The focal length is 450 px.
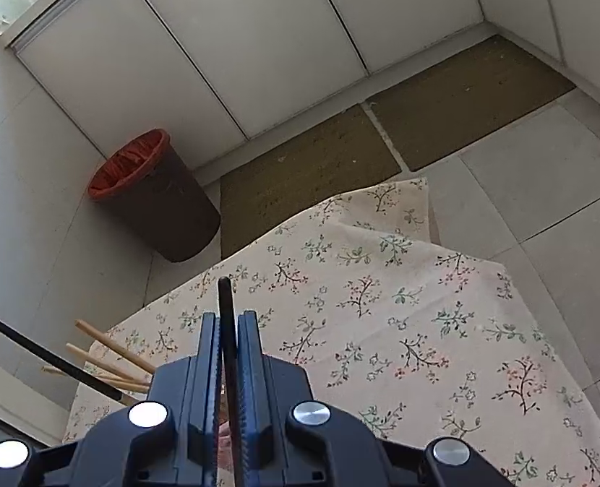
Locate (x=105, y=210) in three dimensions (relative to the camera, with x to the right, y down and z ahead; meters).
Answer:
(-0.537, -0.089, 1.156)

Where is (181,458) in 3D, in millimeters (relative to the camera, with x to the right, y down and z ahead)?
(-19, 38, 69)

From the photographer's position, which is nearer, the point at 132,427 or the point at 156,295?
the point at 132,427

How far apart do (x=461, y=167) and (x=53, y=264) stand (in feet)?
3.042

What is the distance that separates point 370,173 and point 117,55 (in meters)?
0.733

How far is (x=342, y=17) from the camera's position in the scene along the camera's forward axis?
1076 mm

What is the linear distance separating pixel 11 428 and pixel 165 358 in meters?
0.262

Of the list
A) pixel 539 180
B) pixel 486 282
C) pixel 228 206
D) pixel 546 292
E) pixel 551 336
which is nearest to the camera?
pixel 486 282

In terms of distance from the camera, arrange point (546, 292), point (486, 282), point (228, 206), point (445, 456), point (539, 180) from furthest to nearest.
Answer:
point (228, 206), point (539, 180), point (546, 292), point (486, 282), point (445, 456)

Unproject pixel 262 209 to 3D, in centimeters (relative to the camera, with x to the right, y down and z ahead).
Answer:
(-9.8, -8.9, 117.4)

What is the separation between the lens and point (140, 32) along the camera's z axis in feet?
3.340

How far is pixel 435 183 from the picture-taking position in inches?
36.87

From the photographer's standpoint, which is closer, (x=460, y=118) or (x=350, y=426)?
(x=350, y=426)

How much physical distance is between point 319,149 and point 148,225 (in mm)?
511

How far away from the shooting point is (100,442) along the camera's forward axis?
6.7cm

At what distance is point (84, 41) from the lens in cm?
100.1

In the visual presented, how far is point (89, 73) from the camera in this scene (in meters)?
1.064

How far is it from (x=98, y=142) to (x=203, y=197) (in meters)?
0.380

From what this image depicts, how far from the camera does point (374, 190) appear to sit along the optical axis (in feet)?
2.121

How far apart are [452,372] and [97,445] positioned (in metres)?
0.382

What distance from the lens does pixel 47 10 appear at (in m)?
0.916

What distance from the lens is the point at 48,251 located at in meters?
0.878

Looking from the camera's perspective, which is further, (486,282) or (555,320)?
(555,320)
